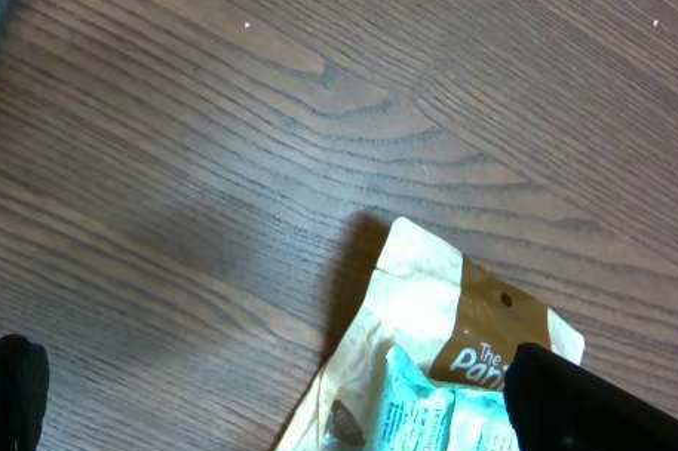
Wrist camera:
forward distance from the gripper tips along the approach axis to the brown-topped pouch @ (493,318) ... 10.9 cm
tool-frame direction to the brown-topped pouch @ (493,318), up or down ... Down
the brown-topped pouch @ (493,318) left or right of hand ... Right
